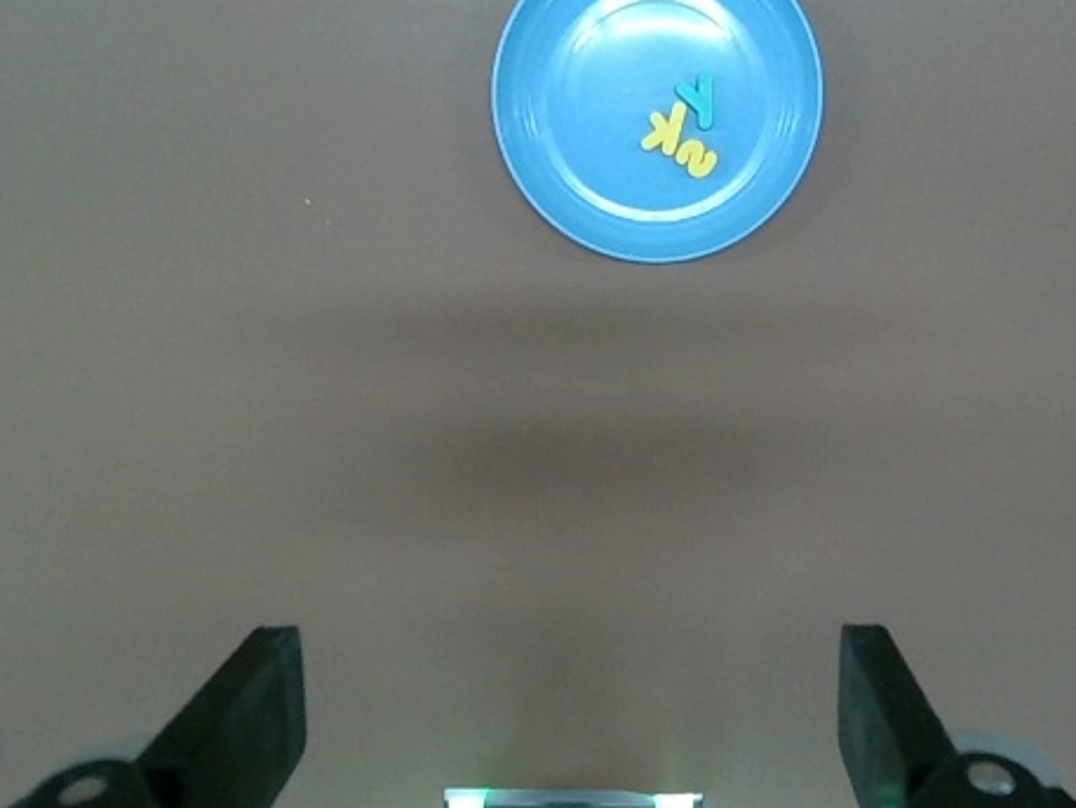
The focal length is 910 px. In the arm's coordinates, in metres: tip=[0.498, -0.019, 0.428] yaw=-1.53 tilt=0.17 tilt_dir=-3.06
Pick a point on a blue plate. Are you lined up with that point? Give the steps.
Blue plate: pixel (658, 73)
Where the gripper would land: (610, 230)
Gap right in the image ~ 0.032 m
Gap up in the image ~ 0.095 m
Image right, in the arm's axes = (cos(yaw), sin(yaw)) = (cos(-1.53), sin(-1.53)) = (0.041, -0.999)
Image up, in the arm's axes = (-sin(yaw), cos(yaw)) = (0.999, 0.041)
Move = gap right * image right + gap up * image up = 0.032 * (0.041, -0.999) + 0.095 * (0.999, 0.041) = (0.096, -0.028) m
Target = tip + move = (0.498, -0.019) + (0.096, -0.028) = (0.594, -0.047) m
Distance to move = sqrt(0.096**2 + (-0.028)**2) = 0.100 m
Lined up (within 0.02 m)? 0.100 >= 0.02, so no
